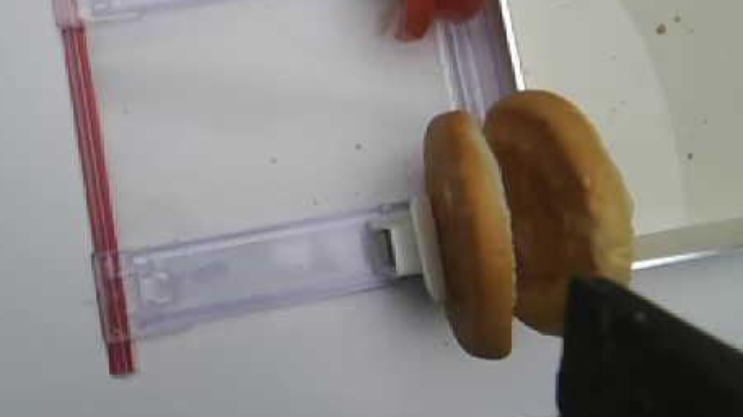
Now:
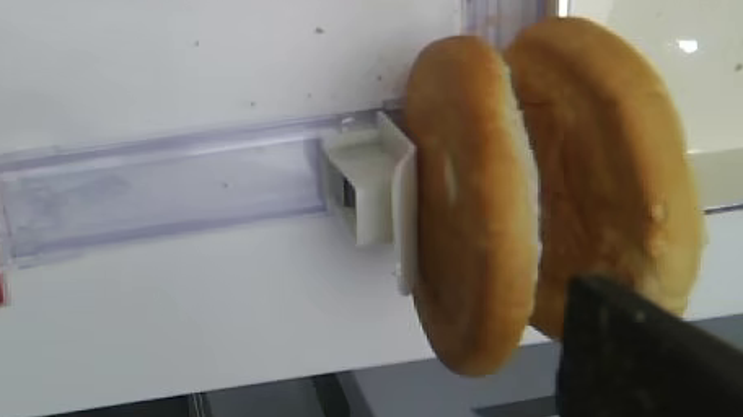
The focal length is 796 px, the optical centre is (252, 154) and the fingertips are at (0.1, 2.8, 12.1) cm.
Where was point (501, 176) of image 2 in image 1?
[471, 164]
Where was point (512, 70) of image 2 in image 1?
[488, 137]
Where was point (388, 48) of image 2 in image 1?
[410, 156]
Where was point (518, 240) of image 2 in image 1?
[490, 201]
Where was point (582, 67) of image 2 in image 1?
[524, 108]
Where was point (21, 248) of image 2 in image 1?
[148, 319]
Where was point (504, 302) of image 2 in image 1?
[489, 252]
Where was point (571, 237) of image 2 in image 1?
[545, 235]
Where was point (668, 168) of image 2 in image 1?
[588, 152]
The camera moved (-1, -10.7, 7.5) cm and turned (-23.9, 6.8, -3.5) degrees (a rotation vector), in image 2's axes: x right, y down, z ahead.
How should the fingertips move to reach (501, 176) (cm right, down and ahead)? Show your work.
In image 1: (471, 164)
Lens distortion: small
Without the rotation = (471, 164) rotated by (23.9, -6.8, 3.5) degrees = (394, -171)
Parallax in y = -171 - 176 = -347 px
Pixels from centre = -171 - 154 = -325 px
Depth = (focal length × move down - pixels from centre × move ahead) / parallax = (796 × (-10.7) - (-325) × 7.5) / (-347) = (-8517.2 - (-2437.5)) / (-347) = -6079.7 / (-347) = 17.5 cm
Right of the camera = (x - centre x) × depth / focal length = (501 - 252) × 17.5 / 796 = 5.5 cm
Down from the camera = (y - centre y) × depth / focal length = (176 - 154) × 17.5 / 796 = 0.5 cm
From the fingertips = (right, down, depth) - fingertips = (5.5, 0.5, 17.5) - (0.1, 2.8, 12.1) = (5.4, -2.3, 5.4) cm
Between the fingers? no
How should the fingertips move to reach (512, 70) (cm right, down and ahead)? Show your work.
In image 1: (488, 137)
Lens distortion: small
Without the rotation = (488, 137) rotated by (23.9, -6.8, 3.5) degrees = (416, -200)
Parallax in y = -200 - 70 = -270 px
Pixels from centre = -200 - 154 = -354 px
Depth = (focal length × move down - pixels from centre × move ahead) / parallax = (796 × (-10.7) - (-354) × 7.5) / (-270) = (-8517.2 - (-2655)) / (-270) = -5862.2 / (-270) = 21.7 cm
Right of the camera = (x - centre x) × depth / focal length = (512 - 252) × 21.7 / 796 = 7.1 cm
Down from the camera = (y - centre y) × depth / focal length = (70 - 154) × 21.7 / 796 = -2.3 cm
From the fingertips = (right, down, depth) - fingertips = (7.1, -2.3, 21.7) - (0.1, 2.8, 12.1) = (7.0, -5.1, 9.6) cm
Between the fingers? no
